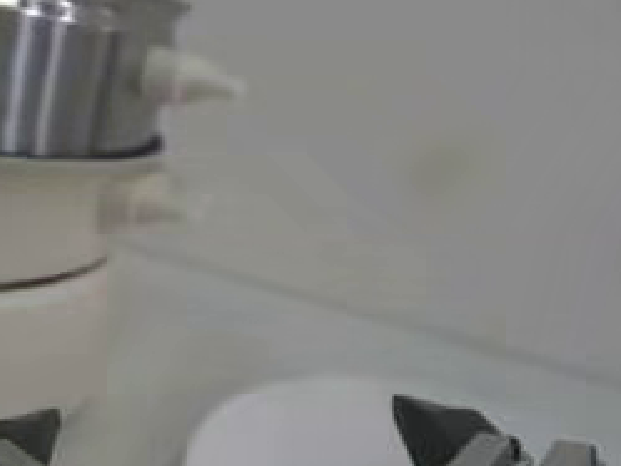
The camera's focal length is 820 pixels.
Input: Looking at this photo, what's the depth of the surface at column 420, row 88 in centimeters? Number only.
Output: 70.4
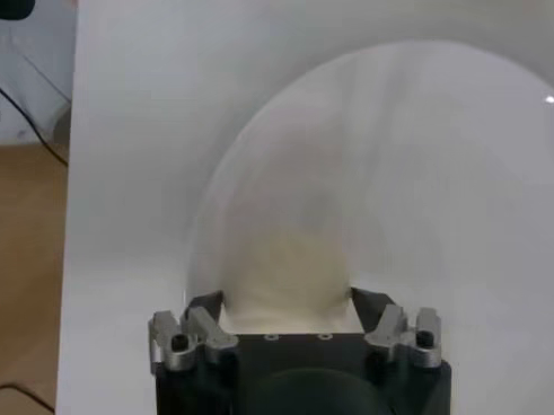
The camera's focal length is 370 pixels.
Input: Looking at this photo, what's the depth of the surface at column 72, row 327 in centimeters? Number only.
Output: 23.3
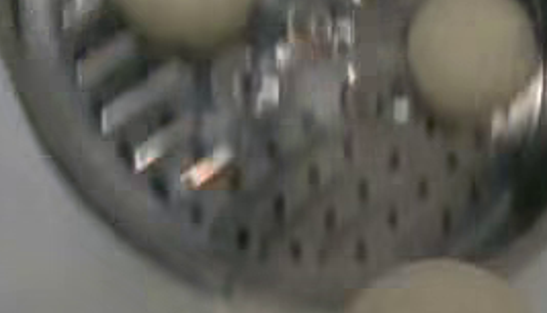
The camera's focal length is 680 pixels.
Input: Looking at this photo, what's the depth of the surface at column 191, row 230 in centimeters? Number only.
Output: 33.6
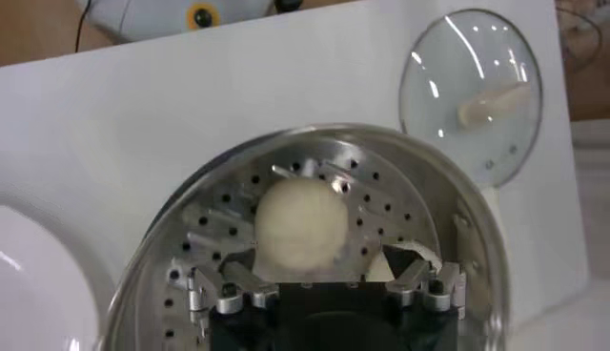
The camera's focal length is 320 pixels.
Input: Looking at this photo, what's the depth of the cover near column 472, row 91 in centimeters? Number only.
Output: 49.6
